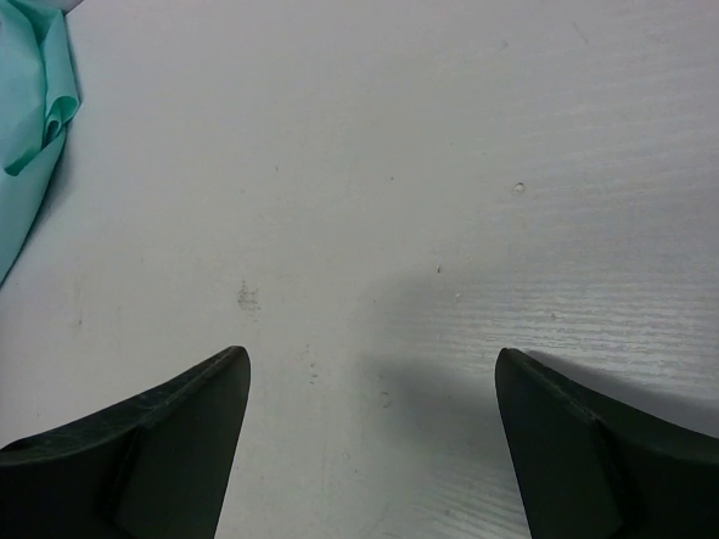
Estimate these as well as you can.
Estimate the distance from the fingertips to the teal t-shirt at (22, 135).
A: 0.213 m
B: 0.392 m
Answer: B
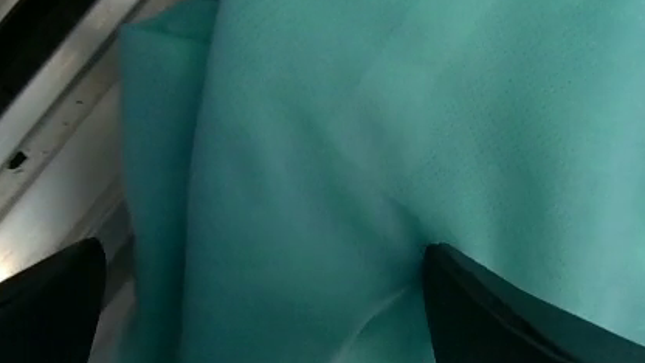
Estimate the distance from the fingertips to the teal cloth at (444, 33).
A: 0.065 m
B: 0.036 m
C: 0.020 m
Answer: A
